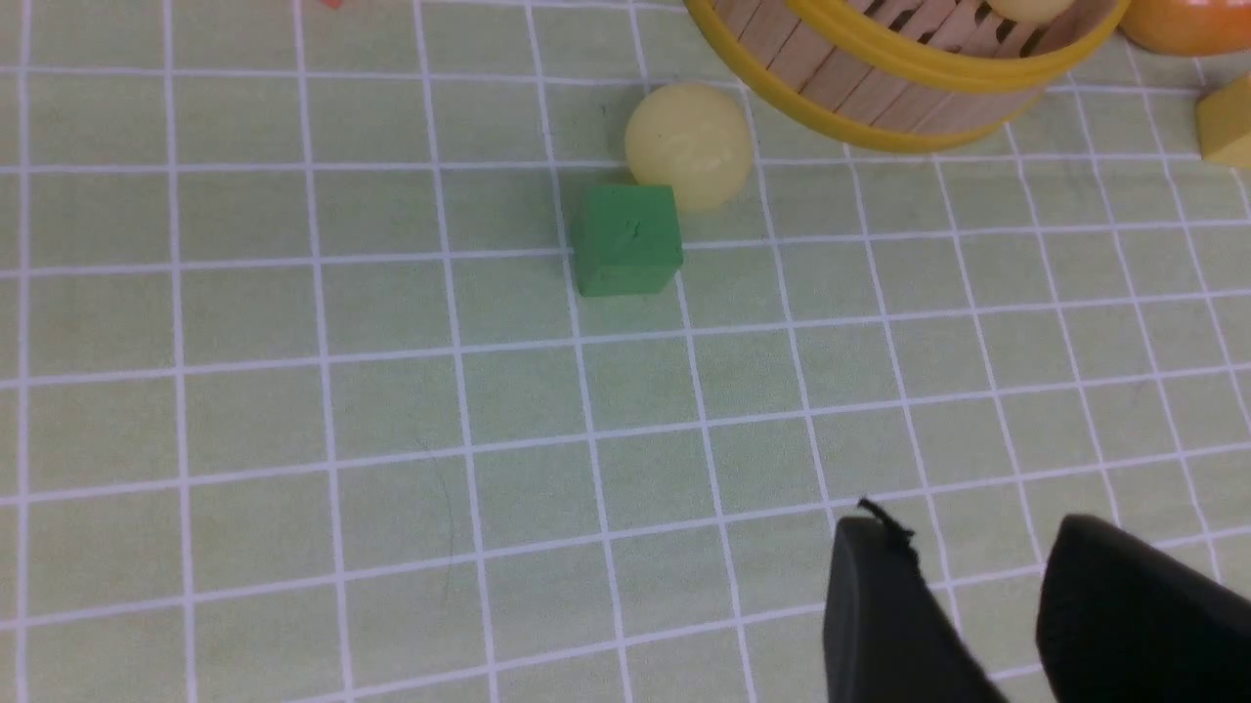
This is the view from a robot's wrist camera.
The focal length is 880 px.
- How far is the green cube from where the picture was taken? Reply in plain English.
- The green cube appears at a camera distance of 339 millimetres.
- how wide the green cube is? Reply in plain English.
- For the green cube, the width is 44 millimetres.
